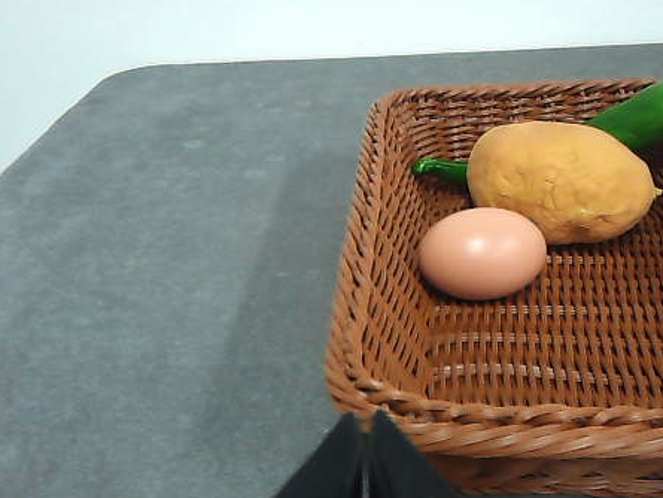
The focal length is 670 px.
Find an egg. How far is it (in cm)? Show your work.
Pixel: (484, 252)
Endpoints: (419, 253), (546, 253)
Span in the image = 546 - 419 = 127 px
Physical span ≈ 5.8 cm
Distance = focal length · physical span / span in the image = 670 · 5.8 / 127 = 30.6 cm
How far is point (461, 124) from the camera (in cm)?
42.9
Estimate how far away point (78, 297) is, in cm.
36.1
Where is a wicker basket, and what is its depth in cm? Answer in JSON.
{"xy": [660, 364], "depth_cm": 28.4}
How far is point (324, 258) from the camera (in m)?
0.384
